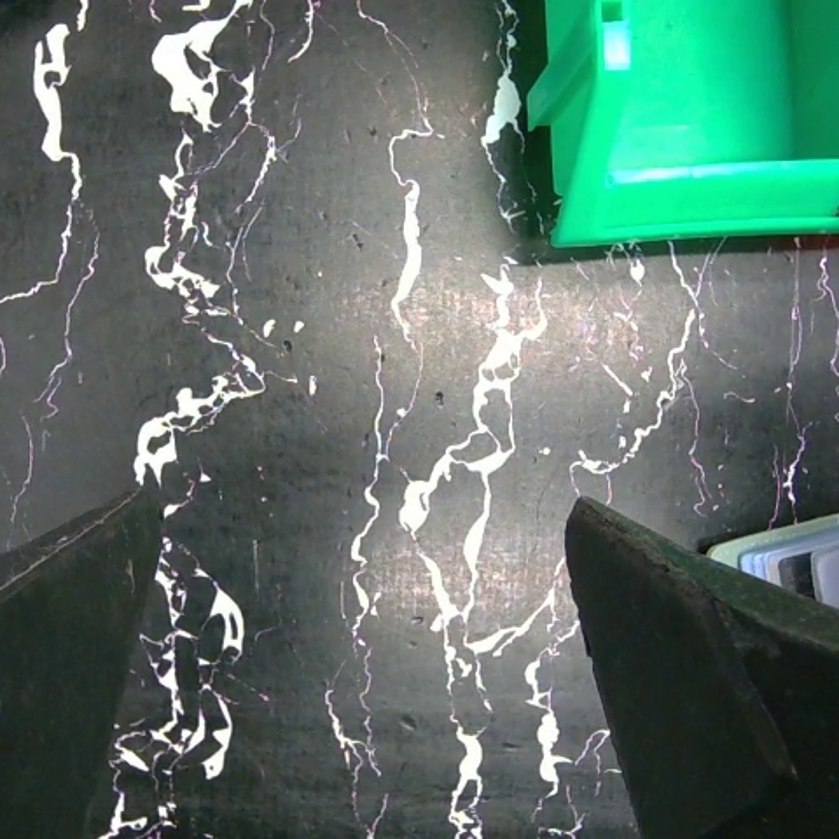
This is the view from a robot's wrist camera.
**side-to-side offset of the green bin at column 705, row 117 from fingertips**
Right 13.7 cm

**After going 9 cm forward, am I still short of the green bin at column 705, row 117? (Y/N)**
Y

